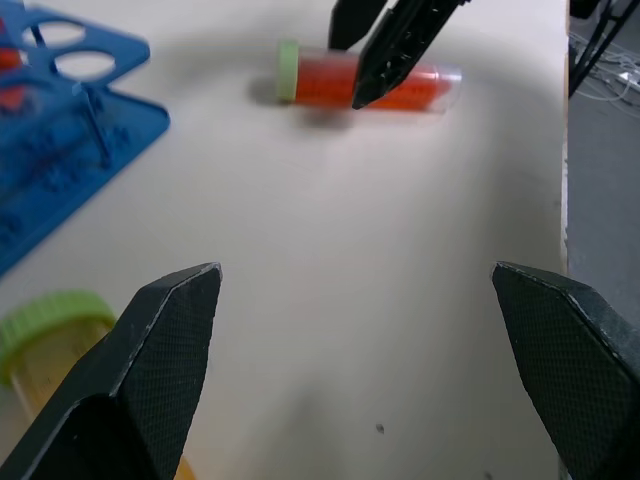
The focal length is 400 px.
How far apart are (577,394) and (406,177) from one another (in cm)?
16.0

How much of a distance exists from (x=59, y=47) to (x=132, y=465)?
200 mm

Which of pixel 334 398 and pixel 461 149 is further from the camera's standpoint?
pixel 461 149

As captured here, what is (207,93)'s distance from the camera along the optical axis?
0.246 metres

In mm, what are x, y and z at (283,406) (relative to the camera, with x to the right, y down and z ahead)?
(-13, 56, 134)

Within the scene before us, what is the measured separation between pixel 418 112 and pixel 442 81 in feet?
0.082

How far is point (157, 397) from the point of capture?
0.211 ft

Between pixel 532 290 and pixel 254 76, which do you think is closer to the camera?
pixel 532 290

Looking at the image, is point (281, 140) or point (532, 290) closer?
point (532, 290)

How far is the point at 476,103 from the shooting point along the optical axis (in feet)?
0.888

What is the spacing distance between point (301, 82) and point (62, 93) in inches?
4.91

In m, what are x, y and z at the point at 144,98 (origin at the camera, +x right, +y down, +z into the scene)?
(-0.106, -0.086, 0.237)

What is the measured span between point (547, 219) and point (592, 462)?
0.168 m

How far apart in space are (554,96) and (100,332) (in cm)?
32.7

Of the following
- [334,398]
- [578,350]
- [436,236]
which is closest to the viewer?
[578,350]

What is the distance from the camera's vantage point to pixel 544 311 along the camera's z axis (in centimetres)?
7.8

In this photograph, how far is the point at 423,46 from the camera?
0.659 ft

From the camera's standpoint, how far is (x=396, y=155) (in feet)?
0.744

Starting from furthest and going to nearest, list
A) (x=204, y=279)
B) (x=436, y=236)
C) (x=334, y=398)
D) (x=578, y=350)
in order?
1. (x=436, y=236)
2. (x=334, y=398)
3. (x=204, y=279)
4. (x=578, y=350)

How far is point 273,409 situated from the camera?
0.133 m

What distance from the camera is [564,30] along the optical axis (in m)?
0.371

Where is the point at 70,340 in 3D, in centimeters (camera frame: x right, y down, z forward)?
(-7.7, 3.1, 12.0)

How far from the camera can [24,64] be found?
0.585ft
